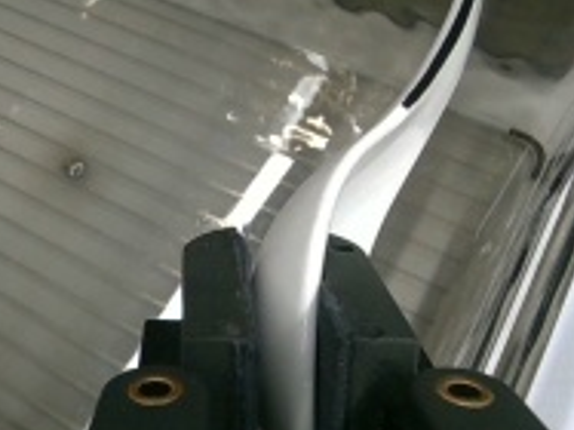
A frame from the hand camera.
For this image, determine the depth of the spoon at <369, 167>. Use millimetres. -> 123
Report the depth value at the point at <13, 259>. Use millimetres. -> 196
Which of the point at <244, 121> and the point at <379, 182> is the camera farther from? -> point at <244, 121>
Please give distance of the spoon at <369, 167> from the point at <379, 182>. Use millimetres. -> 3
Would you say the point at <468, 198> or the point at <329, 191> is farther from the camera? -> point at <468, 198>
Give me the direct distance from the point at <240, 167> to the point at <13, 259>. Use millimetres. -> 76
